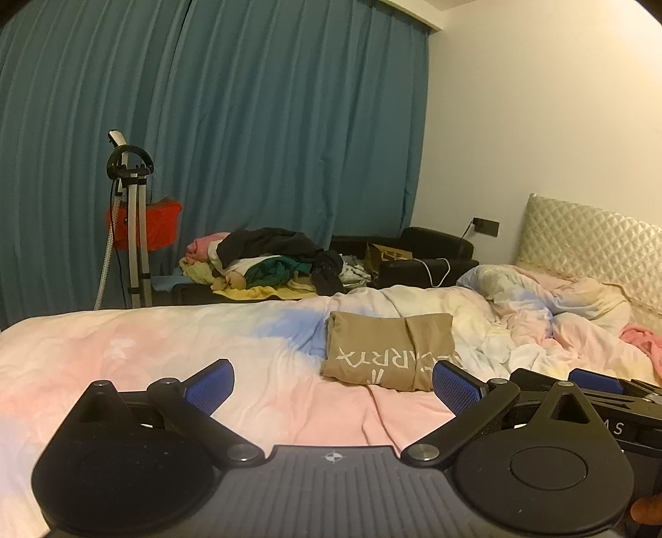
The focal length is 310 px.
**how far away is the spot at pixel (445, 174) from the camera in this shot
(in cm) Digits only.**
187.5

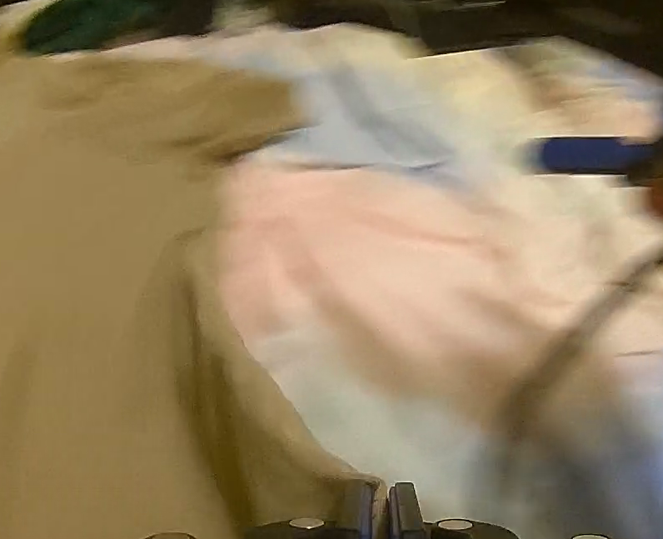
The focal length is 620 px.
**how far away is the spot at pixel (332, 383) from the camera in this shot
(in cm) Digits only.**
29.5

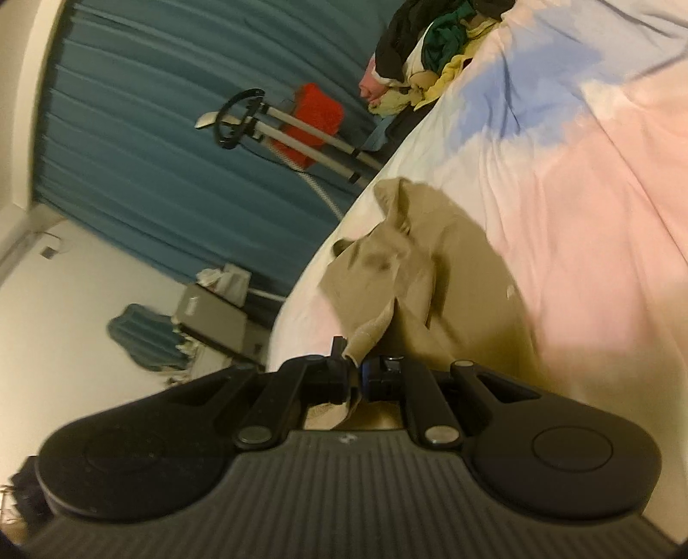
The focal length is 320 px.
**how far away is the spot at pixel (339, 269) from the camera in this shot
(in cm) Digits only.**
46.2

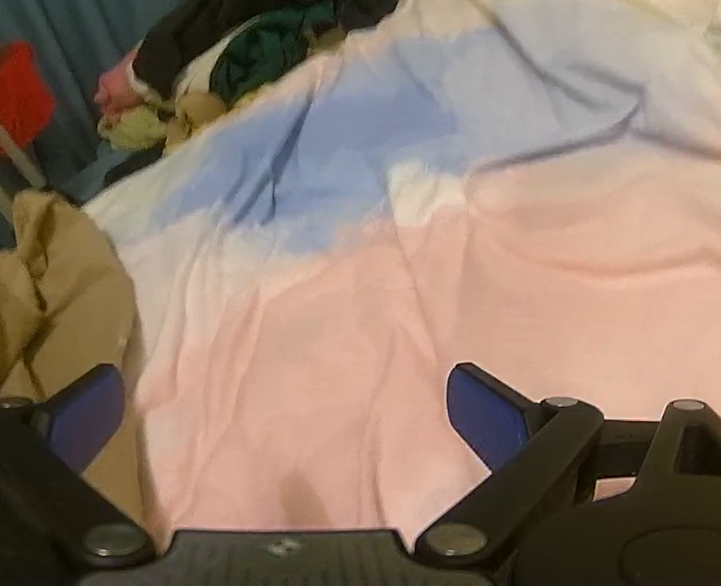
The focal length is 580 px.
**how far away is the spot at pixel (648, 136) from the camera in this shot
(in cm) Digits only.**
31.7

